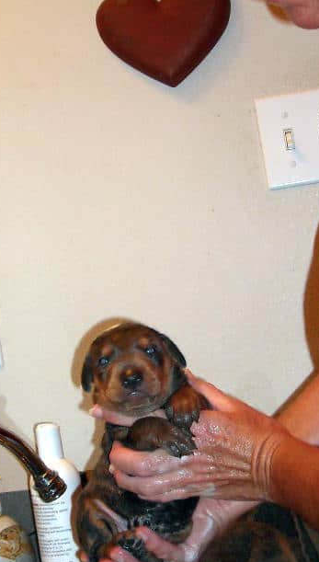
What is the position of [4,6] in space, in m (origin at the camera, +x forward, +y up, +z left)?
(1.31, 0.41, 0.23)

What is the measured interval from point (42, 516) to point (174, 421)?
0.92 ft

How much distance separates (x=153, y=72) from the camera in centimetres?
125

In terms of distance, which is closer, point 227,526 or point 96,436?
point 227,526

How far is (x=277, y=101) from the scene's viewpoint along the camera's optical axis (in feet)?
4.13

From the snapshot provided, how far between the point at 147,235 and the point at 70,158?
0.53 feet

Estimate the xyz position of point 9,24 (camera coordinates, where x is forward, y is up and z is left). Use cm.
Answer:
(131, 38, 22)

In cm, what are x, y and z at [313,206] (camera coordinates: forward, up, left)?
(127, 11, -22)

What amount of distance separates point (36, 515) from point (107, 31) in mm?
671

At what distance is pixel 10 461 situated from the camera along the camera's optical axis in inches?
51.2

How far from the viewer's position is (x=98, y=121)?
1294mm

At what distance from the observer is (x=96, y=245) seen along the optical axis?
129 centimetres

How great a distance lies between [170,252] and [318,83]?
12.9 inches

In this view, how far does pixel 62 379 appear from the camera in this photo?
1.29 metres

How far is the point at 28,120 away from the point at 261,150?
0.35 metres

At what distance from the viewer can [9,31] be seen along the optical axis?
131cm

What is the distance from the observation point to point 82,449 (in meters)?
1.29

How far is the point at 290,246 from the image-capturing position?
1.28 m

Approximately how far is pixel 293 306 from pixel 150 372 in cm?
35

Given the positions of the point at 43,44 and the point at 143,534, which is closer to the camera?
the point at 143,534

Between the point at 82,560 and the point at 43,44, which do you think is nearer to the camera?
the point at 82,560
